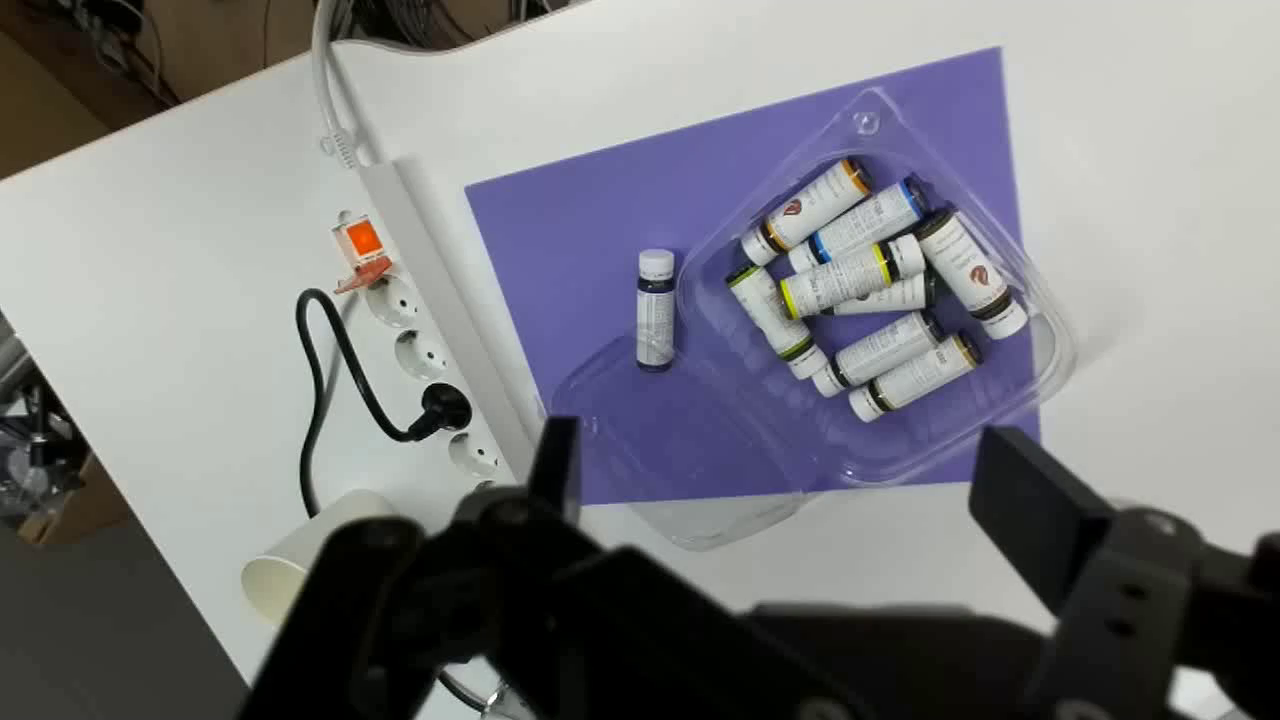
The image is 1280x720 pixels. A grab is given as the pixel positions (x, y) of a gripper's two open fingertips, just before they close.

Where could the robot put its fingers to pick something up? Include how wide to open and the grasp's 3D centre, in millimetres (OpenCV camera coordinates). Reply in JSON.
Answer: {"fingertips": [[627, 304], [692, 311]], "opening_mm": 44, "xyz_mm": [10, -37, 484]}

